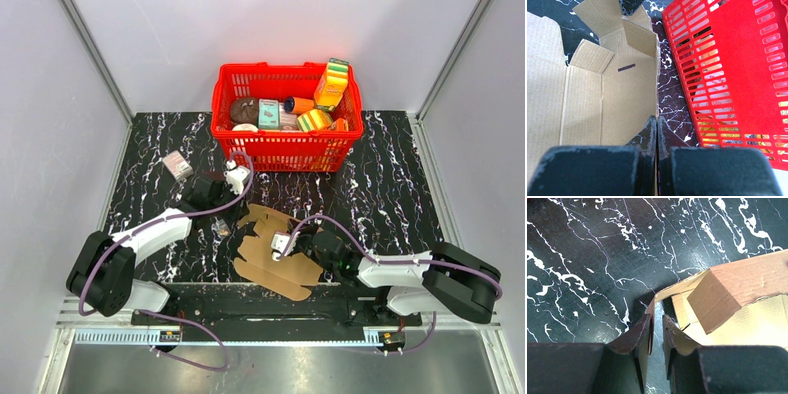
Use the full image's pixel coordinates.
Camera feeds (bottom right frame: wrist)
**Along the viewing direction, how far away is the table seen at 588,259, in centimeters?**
21 centimeters

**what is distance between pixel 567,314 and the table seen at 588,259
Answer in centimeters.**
8 centimeters

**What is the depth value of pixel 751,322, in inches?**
10 inches

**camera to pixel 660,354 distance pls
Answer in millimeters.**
226 millimeters

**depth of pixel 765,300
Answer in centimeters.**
26 centimeters

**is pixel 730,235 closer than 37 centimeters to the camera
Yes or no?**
yes

